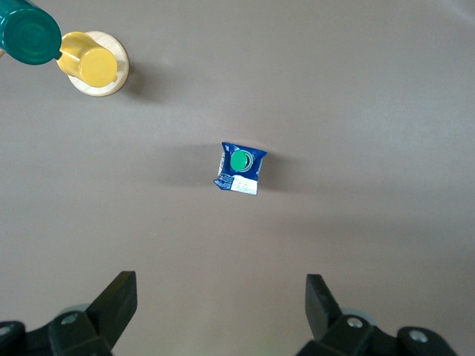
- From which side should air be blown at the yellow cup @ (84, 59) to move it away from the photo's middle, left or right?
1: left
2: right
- 2
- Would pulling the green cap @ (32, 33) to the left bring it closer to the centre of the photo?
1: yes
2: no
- 2
